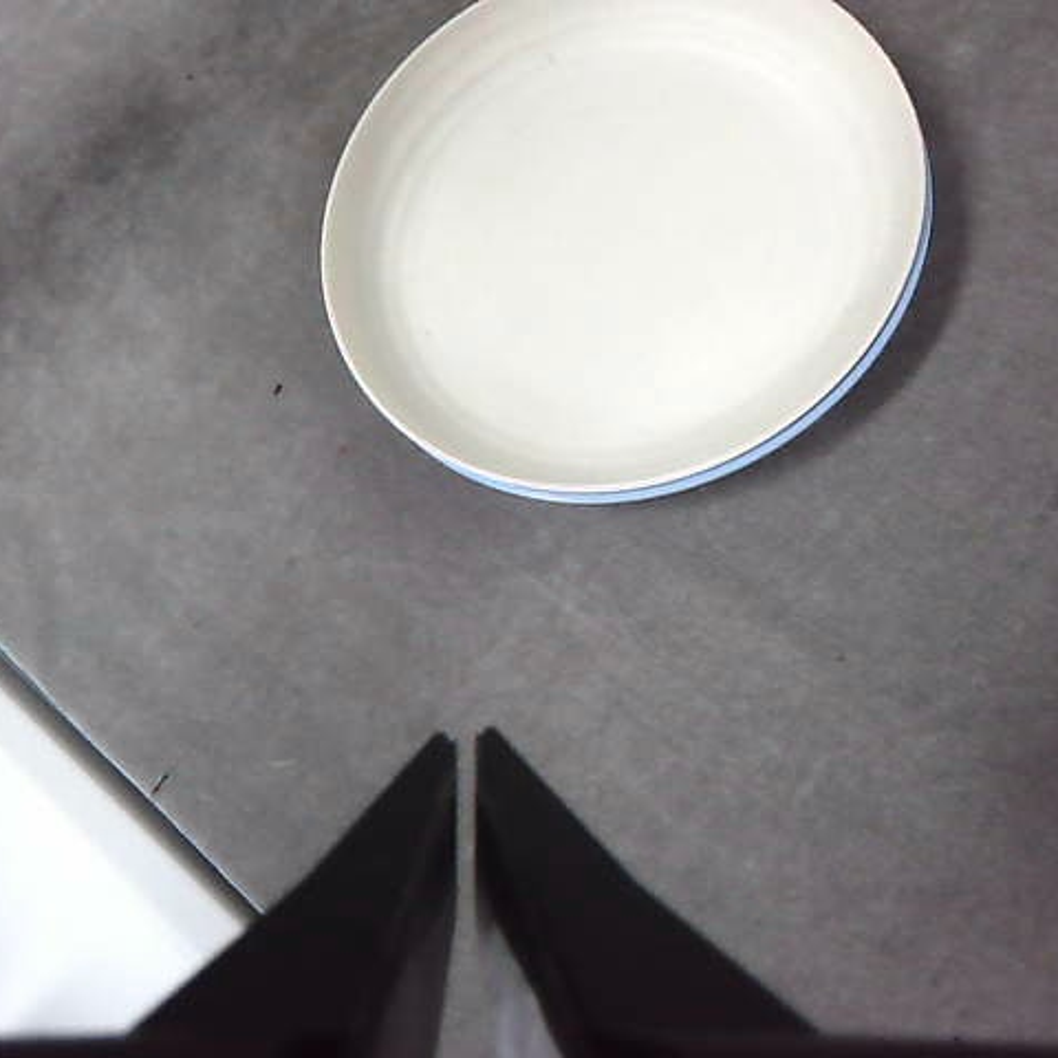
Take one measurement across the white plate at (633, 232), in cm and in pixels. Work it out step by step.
Real size ≈ 20.3 cm
Edges: (320, 252), (926, 252)
Size in pixels = 926 − 320 = 606 px
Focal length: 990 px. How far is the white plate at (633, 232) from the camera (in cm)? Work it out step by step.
Distance from the camera = focal length × real size / size in pixels = 990 × 20.3 / 606 = 33.2 cm
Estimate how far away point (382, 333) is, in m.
0.366
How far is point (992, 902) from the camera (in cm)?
27.0
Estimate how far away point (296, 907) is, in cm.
8.2
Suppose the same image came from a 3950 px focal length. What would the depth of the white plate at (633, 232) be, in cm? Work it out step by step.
Distance from the camera = focal length × real size / size in pixels = 3950 × 20.3 / 606 = 132.3 cm
